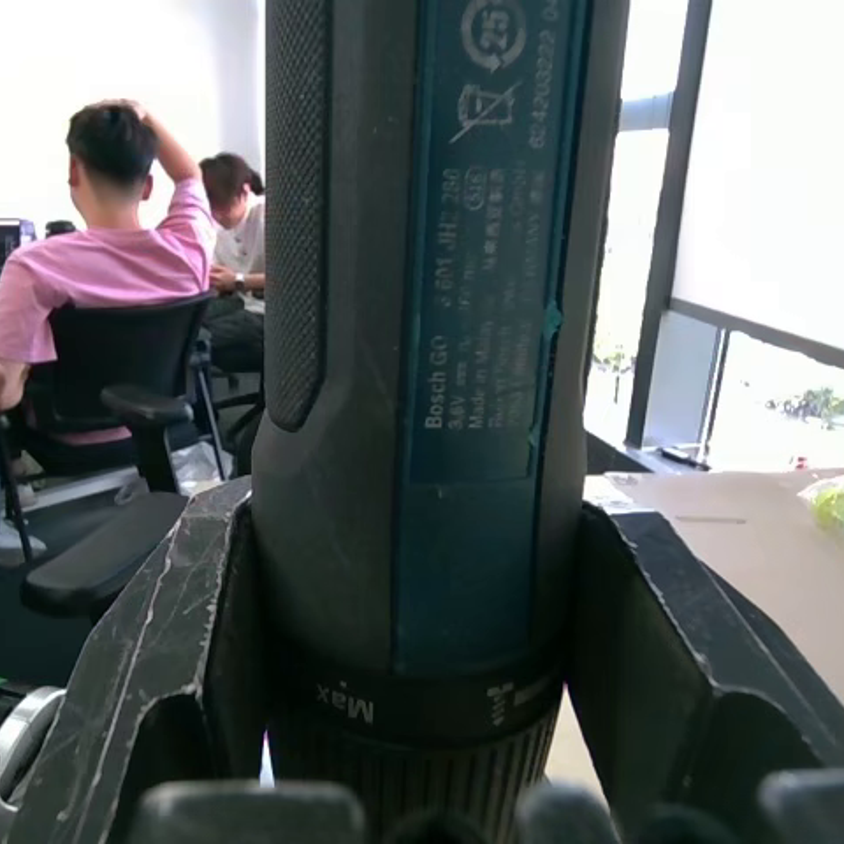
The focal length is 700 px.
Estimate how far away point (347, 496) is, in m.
0.067
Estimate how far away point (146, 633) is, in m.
0.062
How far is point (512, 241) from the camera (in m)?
0.061
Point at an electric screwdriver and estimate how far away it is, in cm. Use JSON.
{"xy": [440, 132], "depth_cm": 5.8}
